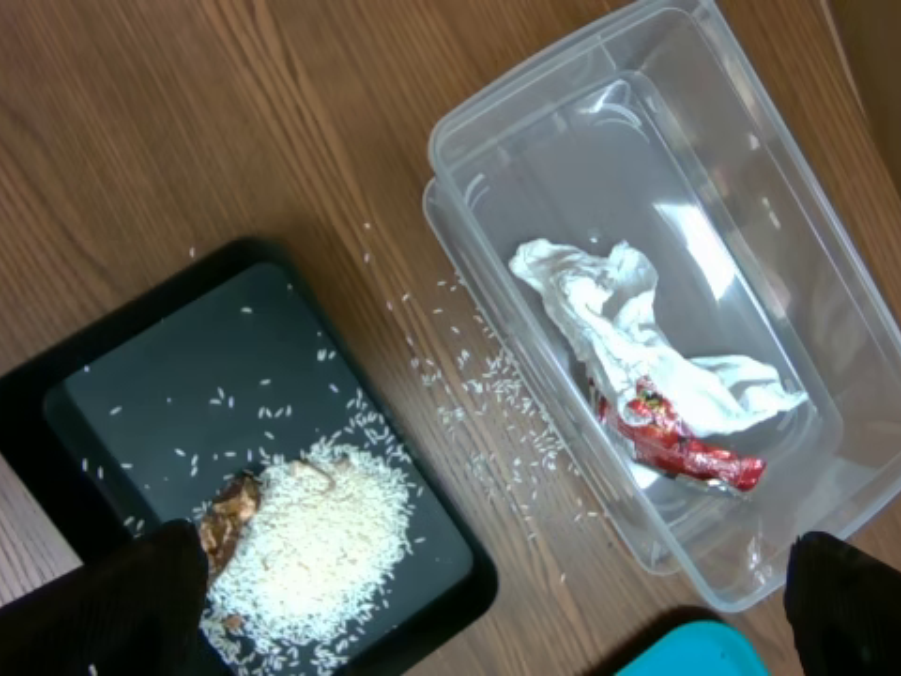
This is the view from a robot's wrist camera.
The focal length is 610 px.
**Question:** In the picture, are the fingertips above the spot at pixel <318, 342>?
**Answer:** No.

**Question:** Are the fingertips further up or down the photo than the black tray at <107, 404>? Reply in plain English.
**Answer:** In the photo, the fingertips appear further down.

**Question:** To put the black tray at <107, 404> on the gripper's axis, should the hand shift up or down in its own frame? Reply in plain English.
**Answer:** In the gripper's frame, the vertical direction toward the black tray at <107, 404> is down.

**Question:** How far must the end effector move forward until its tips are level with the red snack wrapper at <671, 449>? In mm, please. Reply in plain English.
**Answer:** In the gripper's forward direction, the gap from the tips to the red snack wrapper at <671, 449> measures 259 mm.

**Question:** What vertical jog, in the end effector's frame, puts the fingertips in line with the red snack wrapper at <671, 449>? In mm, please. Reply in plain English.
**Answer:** The gripper's vertical error to the red snack wrapper at <671, 449>, expressed in its own frame, is 169 mm down.

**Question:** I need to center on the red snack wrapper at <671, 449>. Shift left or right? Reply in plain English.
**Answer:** To grasp the red snack wrapper at <671, 449>, the jaws have to slide right.

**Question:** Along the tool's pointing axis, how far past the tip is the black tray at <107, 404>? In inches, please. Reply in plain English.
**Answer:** The axial distance from the jaws to the black tray at <107, 404> is 9.7 in.

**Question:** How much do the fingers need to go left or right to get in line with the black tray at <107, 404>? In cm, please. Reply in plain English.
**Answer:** For the fingers to line up with the black tray at <107, 404>, the hand should shift 24.1 cm to the left.

